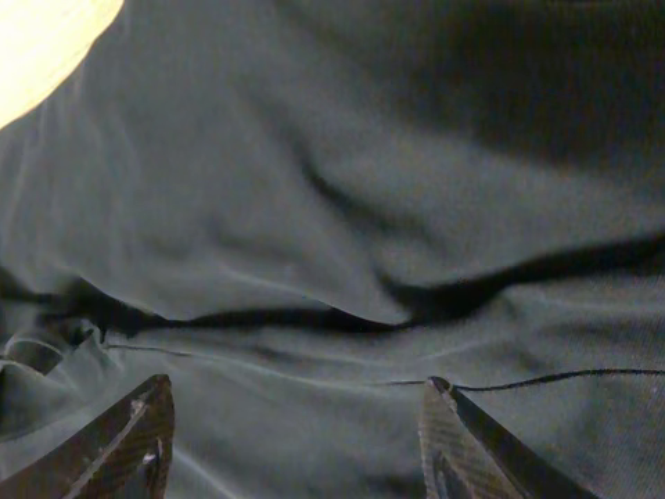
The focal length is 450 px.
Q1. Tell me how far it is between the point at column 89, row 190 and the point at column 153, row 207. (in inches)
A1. ~2.2 in

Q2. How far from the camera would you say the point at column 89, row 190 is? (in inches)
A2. Roughly 10.3 in from the viewpoint.

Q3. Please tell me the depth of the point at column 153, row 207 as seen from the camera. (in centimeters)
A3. It's about 23.8 cm away.

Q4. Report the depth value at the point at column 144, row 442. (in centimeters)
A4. 7.6 cm.

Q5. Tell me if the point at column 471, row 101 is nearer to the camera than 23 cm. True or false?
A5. true

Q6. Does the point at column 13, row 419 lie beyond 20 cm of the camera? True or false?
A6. true

